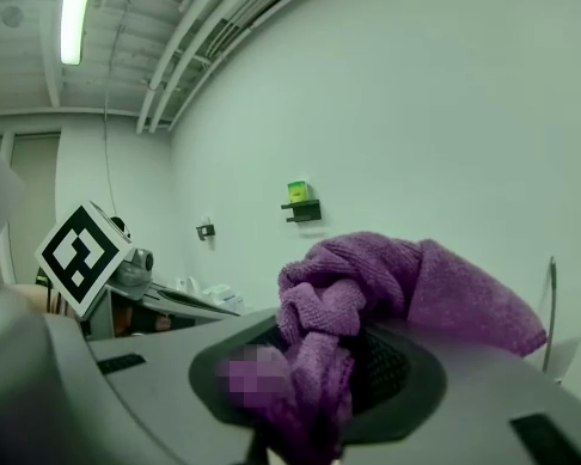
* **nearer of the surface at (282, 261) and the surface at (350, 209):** the surface at (350, 209)
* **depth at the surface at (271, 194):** 41.9 inches
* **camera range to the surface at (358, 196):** 28.7 inches
